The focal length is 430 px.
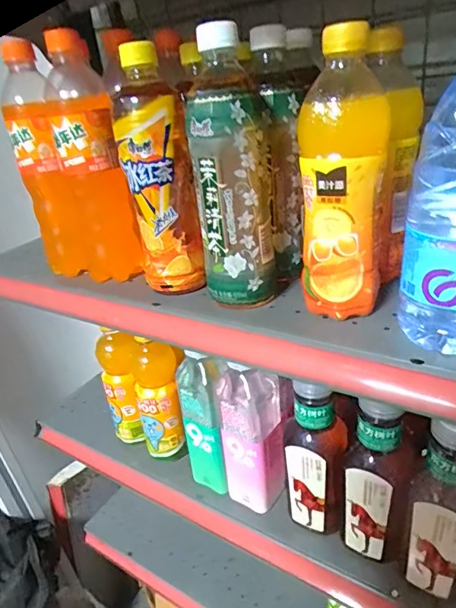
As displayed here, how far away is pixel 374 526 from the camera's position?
1.398 ft

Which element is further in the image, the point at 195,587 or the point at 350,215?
the point at 195,587

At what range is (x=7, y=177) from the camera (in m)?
0.53

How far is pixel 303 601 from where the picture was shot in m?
0.67

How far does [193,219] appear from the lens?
39.9 centimetres

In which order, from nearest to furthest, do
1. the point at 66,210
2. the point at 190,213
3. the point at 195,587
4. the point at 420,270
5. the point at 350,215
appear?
the point at 420,270
the point at 350,215
the point at 190,213
the point at 66,210
the point at 195,587

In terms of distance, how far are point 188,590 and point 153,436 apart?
0.34m

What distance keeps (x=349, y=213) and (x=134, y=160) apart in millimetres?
188

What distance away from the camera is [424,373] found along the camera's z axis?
0.29 metres

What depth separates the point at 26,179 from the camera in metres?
0.45

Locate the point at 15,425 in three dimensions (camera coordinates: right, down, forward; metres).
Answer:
(-0.445, 0.255, 0.901)

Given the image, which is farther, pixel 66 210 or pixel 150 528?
pixel 150 528

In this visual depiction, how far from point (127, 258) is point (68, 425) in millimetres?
541

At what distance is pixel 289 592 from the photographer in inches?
26.96

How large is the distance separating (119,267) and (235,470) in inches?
10.61

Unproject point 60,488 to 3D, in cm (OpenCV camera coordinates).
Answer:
(-36.8, 40.5, 94.5)

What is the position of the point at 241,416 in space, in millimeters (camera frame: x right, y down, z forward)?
(14, 122, 466)

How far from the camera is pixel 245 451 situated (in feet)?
1.60

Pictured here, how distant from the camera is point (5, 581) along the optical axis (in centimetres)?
83.2

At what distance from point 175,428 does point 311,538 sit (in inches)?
8.42

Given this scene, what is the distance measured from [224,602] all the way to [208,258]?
61.5 centimetres

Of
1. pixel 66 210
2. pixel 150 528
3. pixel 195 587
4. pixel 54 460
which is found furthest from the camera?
pixel 54 460

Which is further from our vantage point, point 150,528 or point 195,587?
point 150,528
